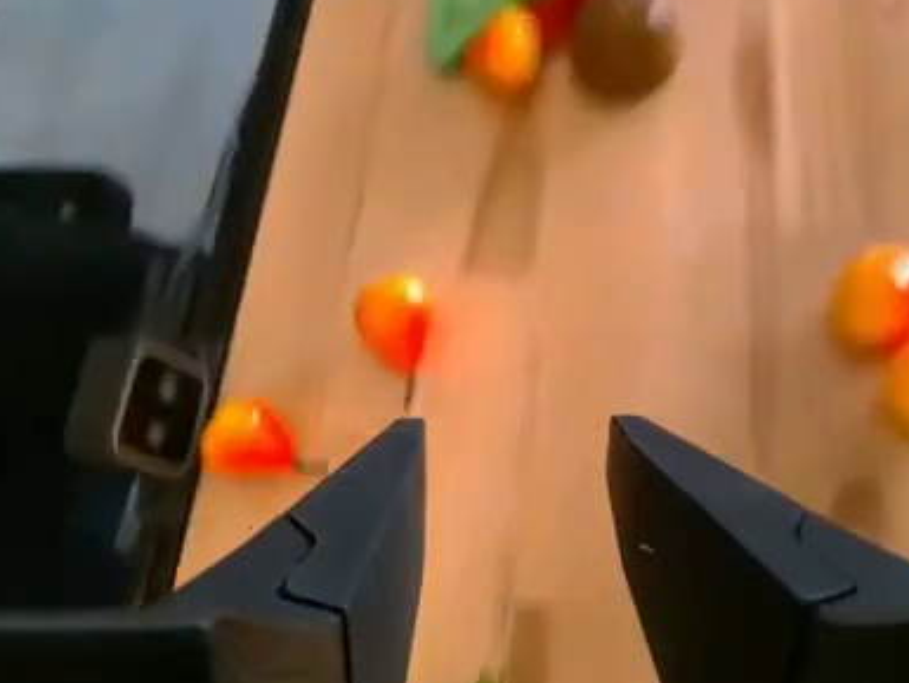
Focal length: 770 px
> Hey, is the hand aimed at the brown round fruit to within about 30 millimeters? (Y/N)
N.
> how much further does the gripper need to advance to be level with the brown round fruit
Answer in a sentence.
In the pointing direction, the distance still to close between the jaws and the brown round fruit is 242 millimeters.
